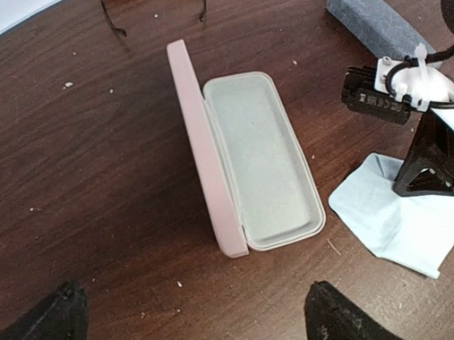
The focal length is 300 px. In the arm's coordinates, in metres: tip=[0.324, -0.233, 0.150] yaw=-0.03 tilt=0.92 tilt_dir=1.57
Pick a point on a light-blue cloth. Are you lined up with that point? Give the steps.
Light-blue cloth: pixel (413, 232)
Where the gripper would land, going straight down: (204, 297)
Error right in the image ≈ 0.197 m
Error up in the image ≈ 0.037 m
Image right, in the arm's axes = (cos(yaw), sin(yaw)) = (cos(-0.03), sin(-0.03)) = (1.000, -0.030)
Image up, in the arm's axes = (-sin(yaw), cos(yaw)) = (0.030, 1.000)
Move = error right × image right + error up × image up = 0.197 × (1.000, -0.030) + 0.037 × (0.030, 1.000) = (0.198, 0.031) m
Target = tip + move = (0.324, -0.233) + (0.198, 0.031) = (0.522, -0.202) m
Distance to move = √(0.198² + 0.031²) = 0.200 m
Lined up (within 0.02 m)? 0.200 ≥ 0.02, so no
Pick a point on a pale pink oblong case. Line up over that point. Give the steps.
Pale pink oblong case: pixel (230, 234)
Where the gripper would land, going straight down: (204, 297)
Error right in the image ≈ 0.016 m
Error up in the image ≈ 0.035 m
Image right, in the arm's axes = (cos(yaw), sin(yaw)) = (cos(-0.03), sin(-0.03)) = (1.000, -0.030)
Image up, in the arm's axes = (-sin(yaw), cos(yaw)) = (0.030, 1.000)
Move = error right × image right + error up × image up = 0.016 × (1.000, -0.030) + 0.035 × (0.030, 1.000) = (0.017, 0.035) m
Target = tip + move = (0.324, -0.233) + (0.017, 0.035) = (0.341, -0.198) m
Distance to move = √(0.017² + 0.035²) = 0.039 m
Lined up before the move (within 0.02 m)? 0.039 ≥ 0.02, so no
